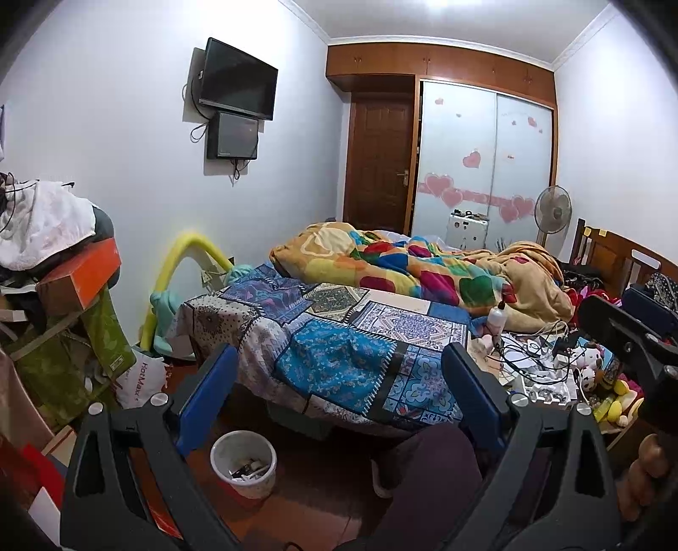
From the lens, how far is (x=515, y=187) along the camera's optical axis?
2070 mm

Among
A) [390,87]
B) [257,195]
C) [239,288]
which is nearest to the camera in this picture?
[239,288]

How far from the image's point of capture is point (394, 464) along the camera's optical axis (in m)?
0.442

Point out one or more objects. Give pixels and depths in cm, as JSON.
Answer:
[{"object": "white waste bin", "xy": [243, 461], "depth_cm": 63.7}, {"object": "patchwork cover", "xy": [339, 338], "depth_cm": 65.0}, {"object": "colourful quilt", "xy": [402, 263], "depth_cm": 103.9}]

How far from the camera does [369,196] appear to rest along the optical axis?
126.54 inches

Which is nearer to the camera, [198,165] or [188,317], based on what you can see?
[188,317]

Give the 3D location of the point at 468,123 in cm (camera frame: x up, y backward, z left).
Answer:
(148.5, -202.2, -126.7)

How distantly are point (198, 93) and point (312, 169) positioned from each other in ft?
5.444

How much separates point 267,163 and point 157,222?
1051mm

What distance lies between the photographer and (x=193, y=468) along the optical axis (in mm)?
589

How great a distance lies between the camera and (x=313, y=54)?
193.9cm

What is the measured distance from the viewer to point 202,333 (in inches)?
27.23

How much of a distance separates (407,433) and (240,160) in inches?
68.52

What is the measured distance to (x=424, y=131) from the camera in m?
2.211

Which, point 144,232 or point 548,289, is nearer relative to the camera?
point 548,289

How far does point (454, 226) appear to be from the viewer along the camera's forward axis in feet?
6.863

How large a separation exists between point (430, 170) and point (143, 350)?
2701mm

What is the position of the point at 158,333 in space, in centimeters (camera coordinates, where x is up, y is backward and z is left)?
(-29.5, -103.5, 89.6)
